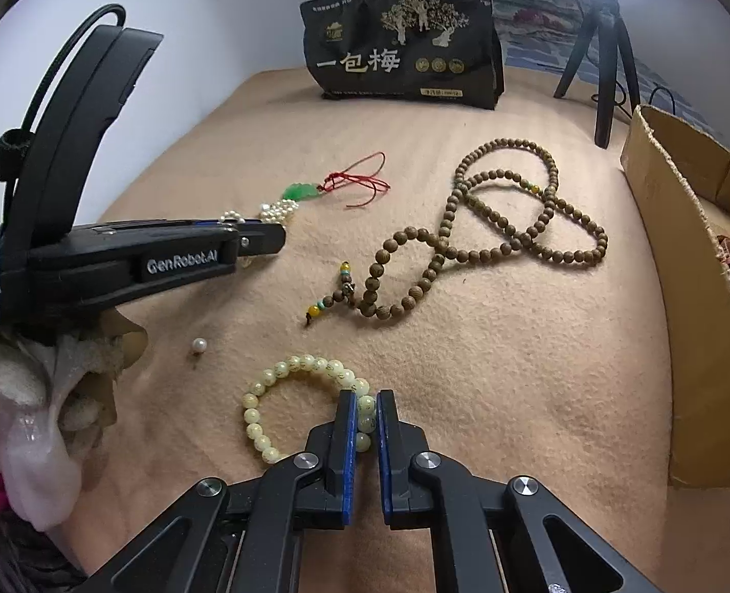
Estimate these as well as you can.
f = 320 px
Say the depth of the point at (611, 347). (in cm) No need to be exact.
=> approx. 11 cm
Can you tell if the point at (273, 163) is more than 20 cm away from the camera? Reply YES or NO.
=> YES
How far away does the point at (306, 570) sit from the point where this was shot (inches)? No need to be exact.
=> approx. 4 in
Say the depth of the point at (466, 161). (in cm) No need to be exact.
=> approx. 21 cm
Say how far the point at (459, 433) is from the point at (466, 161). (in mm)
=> approx. 183 mm
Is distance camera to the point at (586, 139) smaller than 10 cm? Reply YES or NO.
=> NO
